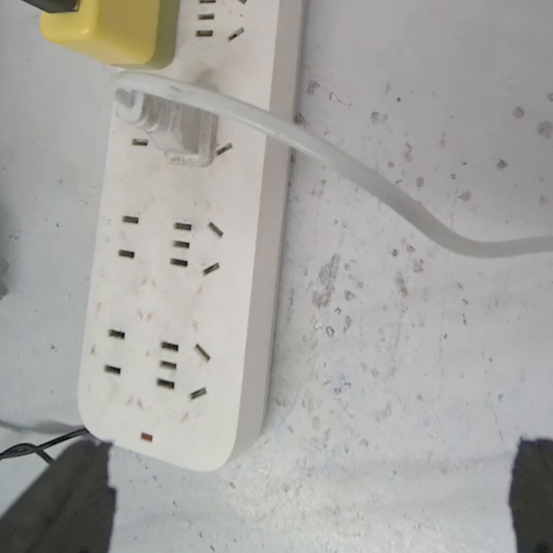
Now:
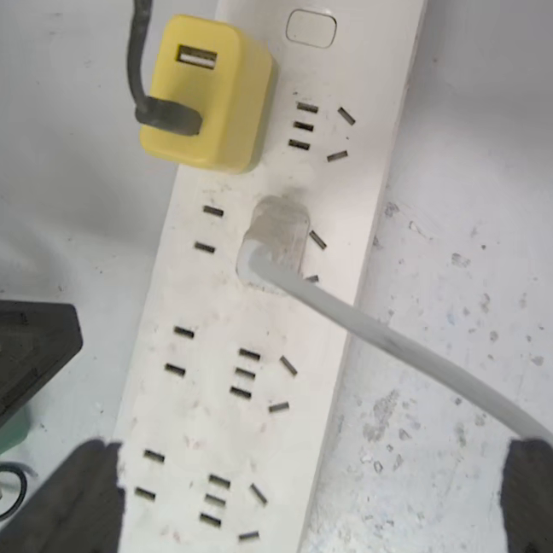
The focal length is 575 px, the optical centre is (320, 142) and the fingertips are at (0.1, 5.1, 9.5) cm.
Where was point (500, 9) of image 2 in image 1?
out of view
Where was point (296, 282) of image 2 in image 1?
[210, 147]
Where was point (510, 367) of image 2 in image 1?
[439, 208]
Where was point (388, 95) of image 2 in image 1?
out of view
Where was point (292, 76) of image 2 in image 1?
out of view
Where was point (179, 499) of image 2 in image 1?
[139, 369]
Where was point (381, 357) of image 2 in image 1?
[320, 225]
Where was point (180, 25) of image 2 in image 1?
out of view
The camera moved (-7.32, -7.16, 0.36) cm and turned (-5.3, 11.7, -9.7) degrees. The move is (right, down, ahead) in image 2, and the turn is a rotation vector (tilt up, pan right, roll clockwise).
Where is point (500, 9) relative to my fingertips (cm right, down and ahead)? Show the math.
Same point in image 1: out of view, so can't triangulate
Depth by eye ≈ 22.6 cm
Right of the camera ≈ 7.1 cm
Down from the camera ≈ -4.9 cm
Offset = (right, down, depth) − fingertips = (7.1, -4.9, 22.6) − (0.1, 5.1, 9.5) = (7.0, -10.0, 13.1) cm
Between the fingers? no
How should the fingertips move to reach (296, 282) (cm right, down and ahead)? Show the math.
Same point in image 1: (210, 147)
Lens distortion: small
With the camera's turn undone = (210, 147) rotated by (5.3, -11.7, 9.7) degrees = (87, 62)
Shift in y = 62 − 282 = -220 px
Pixels from centre = 62 − 142 = -80 px
Depth = (focal length × move down − pixels from centre × move ahead) / shift = (575 × (-7.16) − (-80) × 0.36) / (-220) = (-4117 − (-28.8)) / (-220) = -4088.2 / (-220) = 18.6 cm
Right of the camera ≈ -0.8 cm
Down from the camera ≈ 4.2 cm
Offset = (right, down, depth) − fingertips = (-0.8, 4.2, 18.6) − (0.1, 5.1, 9.5) = (-0.9, -0.9, 9.1) cm
Between the fingers? no
